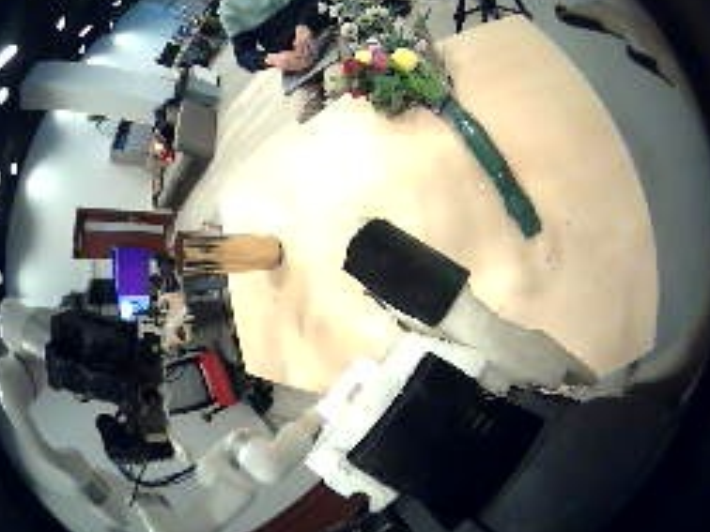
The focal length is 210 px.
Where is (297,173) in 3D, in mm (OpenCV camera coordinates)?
(-161, -262, 552)

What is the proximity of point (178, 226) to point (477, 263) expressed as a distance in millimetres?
4149

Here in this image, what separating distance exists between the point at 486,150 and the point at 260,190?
644mm

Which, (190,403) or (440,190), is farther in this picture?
(190,403)

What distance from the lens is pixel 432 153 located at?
371 mm

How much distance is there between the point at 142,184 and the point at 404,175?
4448mm

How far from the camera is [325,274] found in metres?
0.522

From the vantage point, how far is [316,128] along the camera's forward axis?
1.660 ft

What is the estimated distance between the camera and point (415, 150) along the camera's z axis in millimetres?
388

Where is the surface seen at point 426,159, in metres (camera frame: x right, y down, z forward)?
(0.145, -0.206, 0.379)

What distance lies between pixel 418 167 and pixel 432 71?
0.186 m

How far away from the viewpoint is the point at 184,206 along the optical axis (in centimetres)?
273.1

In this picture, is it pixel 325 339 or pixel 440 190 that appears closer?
pixel 440 190

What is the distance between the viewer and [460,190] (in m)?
0.355

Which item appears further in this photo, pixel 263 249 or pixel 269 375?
pixel 269 375

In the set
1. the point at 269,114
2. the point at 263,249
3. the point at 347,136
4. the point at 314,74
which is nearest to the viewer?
the point at 347,136

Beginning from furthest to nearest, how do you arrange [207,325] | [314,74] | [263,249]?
[207,325] > [314,74] > [263,249]

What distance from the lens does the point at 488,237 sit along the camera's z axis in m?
0.340

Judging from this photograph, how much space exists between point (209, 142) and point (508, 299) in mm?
3207

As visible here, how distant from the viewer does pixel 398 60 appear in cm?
26.9

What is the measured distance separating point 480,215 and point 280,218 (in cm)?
51.3

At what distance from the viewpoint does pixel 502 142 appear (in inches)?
11.96

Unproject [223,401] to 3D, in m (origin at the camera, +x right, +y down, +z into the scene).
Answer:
(-1.004, 1.114, 1.357)
